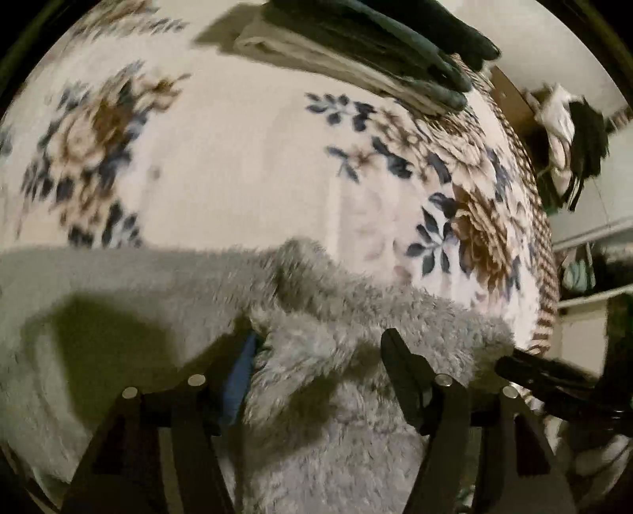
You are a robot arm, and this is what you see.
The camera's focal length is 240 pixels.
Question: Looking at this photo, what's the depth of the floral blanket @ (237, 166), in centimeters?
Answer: 18.3 cm

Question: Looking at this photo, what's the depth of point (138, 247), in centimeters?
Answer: 14.4 cm

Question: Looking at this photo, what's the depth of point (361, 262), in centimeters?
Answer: 21.1 cm

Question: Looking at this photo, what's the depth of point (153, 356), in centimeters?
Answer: 12.4 cm

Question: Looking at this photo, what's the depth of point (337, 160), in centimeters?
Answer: 21.9 cm

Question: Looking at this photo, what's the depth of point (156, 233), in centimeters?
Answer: 15.2 cm

